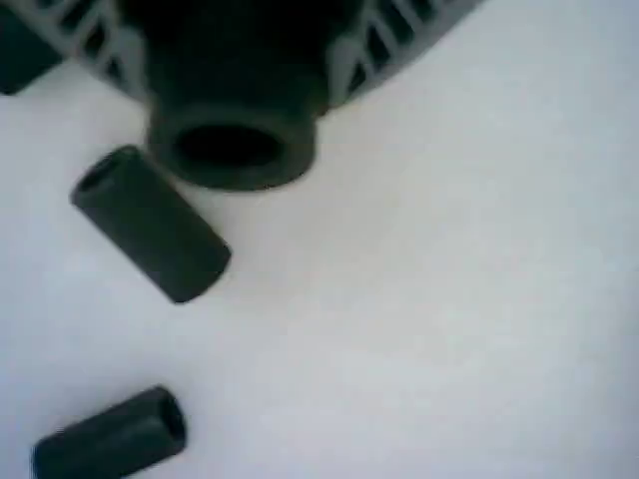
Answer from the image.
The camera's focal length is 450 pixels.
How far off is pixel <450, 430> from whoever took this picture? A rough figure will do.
In this image, the depth of pixel <450, 430> is roughly 19 centimetres.
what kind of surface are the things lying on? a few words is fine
a plain white surface
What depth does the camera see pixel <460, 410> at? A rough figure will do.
Pixel <460, 410> is at a depth of 19 centimetres.
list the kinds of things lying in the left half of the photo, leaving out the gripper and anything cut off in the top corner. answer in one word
tubes
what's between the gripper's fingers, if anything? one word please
tube
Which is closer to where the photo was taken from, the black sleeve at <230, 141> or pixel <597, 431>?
Out of the black sleeve at <230, 141> and pixel <597, 431>, closest to the camera is the black sleeve at <230, 141>.
